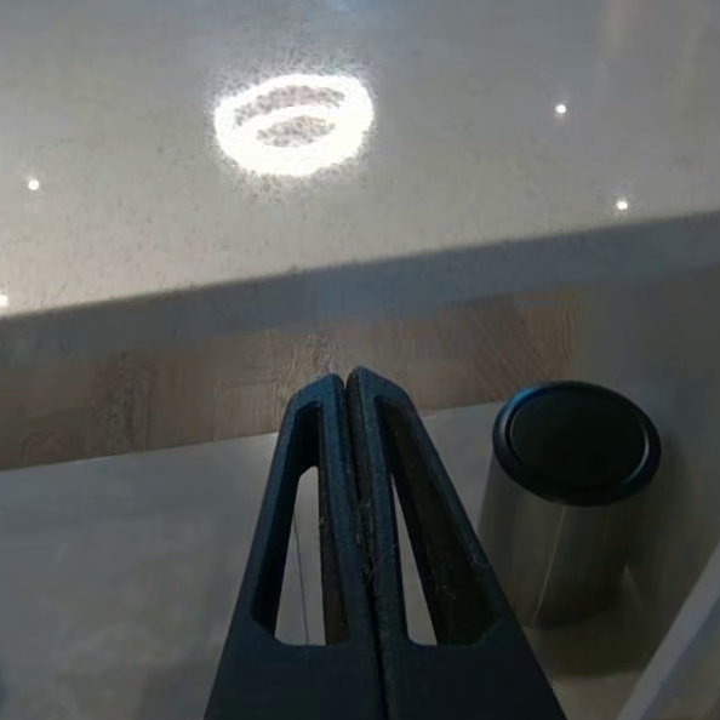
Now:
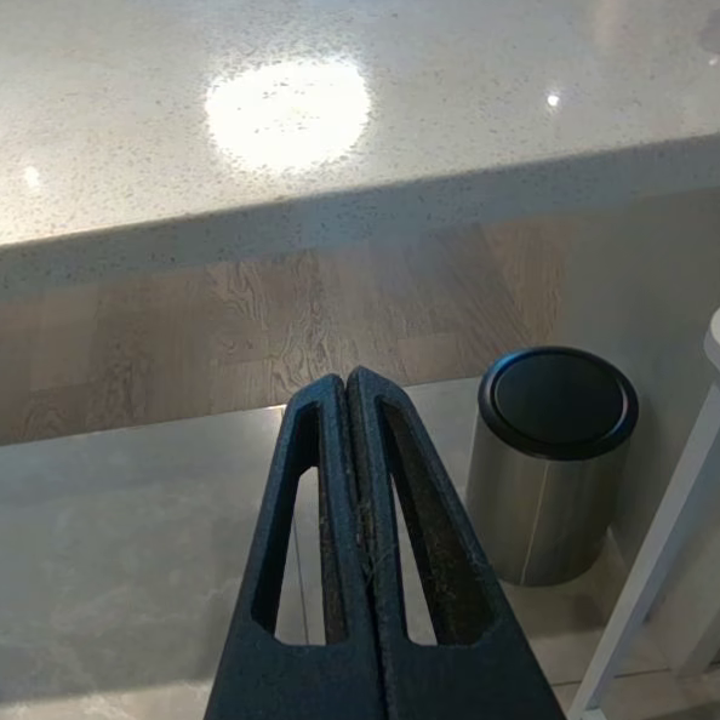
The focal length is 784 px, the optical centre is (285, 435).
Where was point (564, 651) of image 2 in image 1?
[577, 697]
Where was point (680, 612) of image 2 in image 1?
[702, 662]
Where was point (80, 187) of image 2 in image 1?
[74, 250]
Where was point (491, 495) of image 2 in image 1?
[505, 534]
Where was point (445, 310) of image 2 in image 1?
[455, 333]
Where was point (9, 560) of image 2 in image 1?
[4, 593]
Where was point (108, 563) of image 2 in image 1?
[107, 597]
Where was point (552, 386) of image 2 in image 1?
[570, 424]
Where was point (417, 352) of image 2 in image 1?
[427, 376]
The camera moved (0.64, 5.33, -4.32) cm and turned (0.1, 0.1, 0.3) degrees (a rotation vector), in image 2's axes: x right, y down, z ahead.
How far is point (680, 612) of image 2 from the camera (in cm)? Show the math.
Same point in image 1: (702, 662)
Lens distortion: small
Corrected for the turn = (702, 662) rotated by (-0.1, -0.1, -0.3) degrees = (702, 661)
Shift in y = 661 - 612 = 49 px
Pixels from centre = 661 - 435 = 226 px
Depth = (focal length × move down - pixels from centre × move ahead) / shift = (784 × 5.33 - 226 × (-4.32)) / 49 = (4178.72 - (-976.32)) / 49 = 5155.04 / 49 = 105.2 cm
